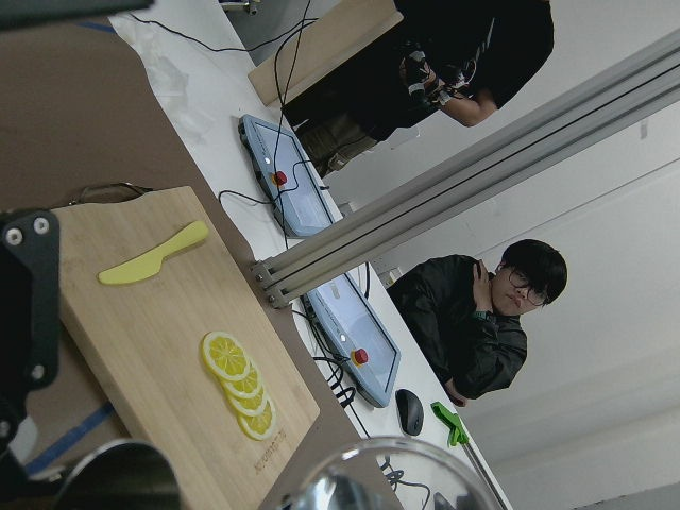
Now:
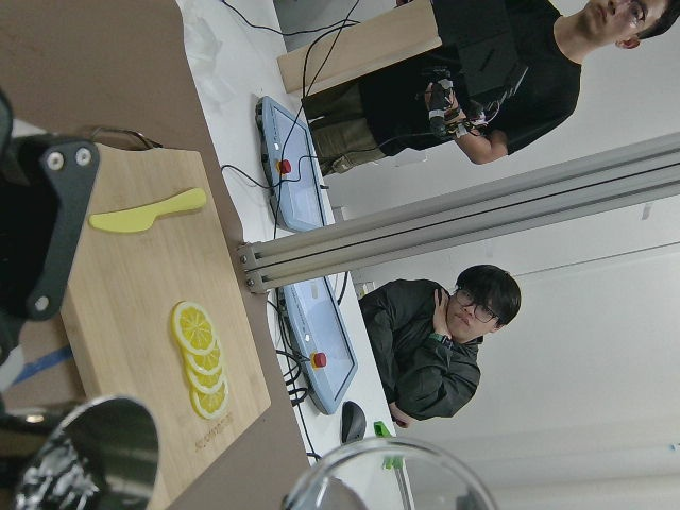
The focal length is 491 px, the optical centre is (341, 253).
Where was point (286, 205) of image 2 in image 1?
[290, 215]
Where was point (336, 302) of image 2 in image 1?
[363, 296]
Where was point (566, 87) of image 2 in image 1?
[538, 27]
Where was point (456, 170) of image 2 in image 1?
[451, 137]
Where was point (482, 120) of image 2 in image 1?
[463, 81]
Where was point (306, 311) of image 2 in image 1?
[336, 313]
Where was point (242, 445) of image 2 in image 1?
[302, 457]
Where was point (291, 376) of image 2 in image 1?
[336, 379]
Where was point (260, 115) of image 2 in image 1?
[244, 134]
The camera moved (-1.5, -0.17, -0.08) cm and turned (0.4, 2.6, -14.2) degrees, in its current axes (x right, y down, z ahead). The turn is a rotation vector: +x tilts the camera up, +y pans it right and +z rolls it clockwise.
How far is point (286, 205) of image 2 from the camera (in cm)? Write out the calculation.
Match in image 1: (290, 215)
Lens distortion: small
Without the rotation = (290, 215) rotated by (-0.4, -2.6, 14.2) degrees = (278, 204)
Shift in x = 278 − 286 = -8 px, too small to triangulate
Estimated depth ≈ 101.5 cm
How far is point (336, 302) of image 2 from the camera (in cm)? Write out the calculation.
Match in image 1: (363, 296)
Lens distortion: small
Without the rotation = (363, 296) rotated by (-0.4, -2.6, 14.2) degrees = (329, 301)
Shift in x = 329 − 336 = -7 px, too small to triangulate
Estimated depth ≈ 114.4 cm
